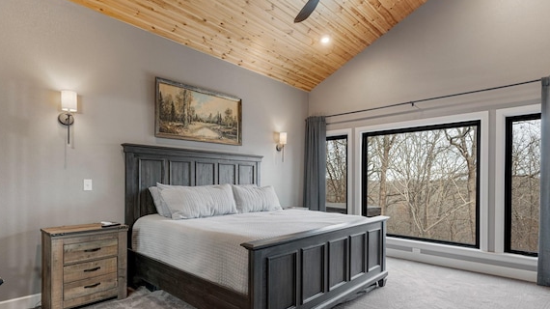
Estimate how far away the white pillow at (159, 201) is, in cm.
327.5
